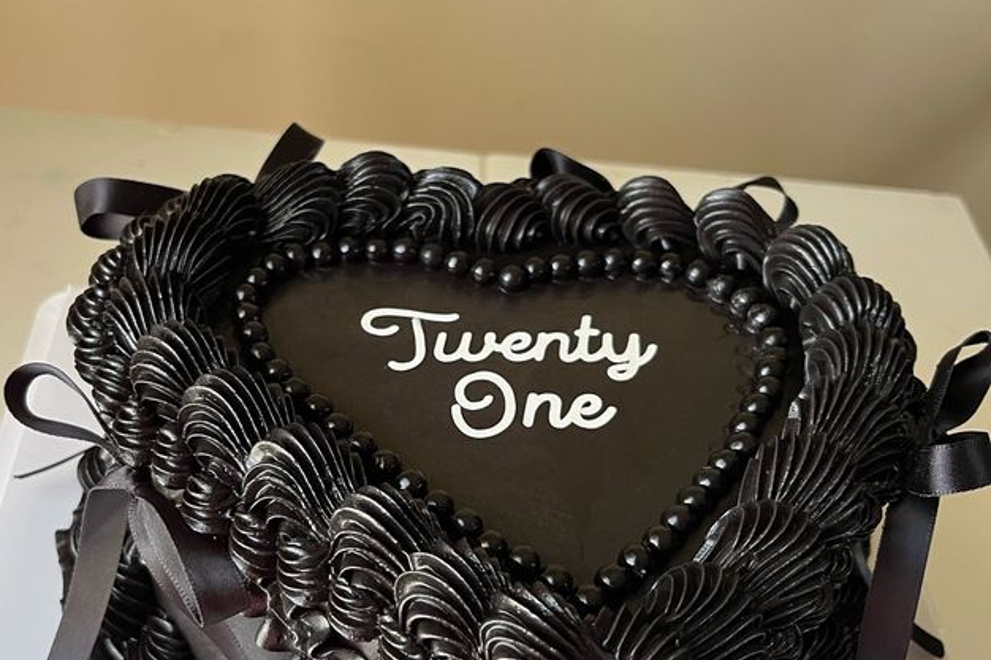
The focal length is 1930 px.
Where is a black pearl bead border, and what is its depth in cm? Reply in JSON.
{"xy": [523, 279], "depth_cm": 49.8}
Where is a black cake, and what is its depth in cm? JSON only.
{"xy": [486, 523], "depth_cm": 44.5}
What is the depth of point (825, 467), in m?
0.442
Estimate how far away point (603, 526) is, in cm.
44.4
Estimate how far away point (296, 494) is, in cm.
43.5
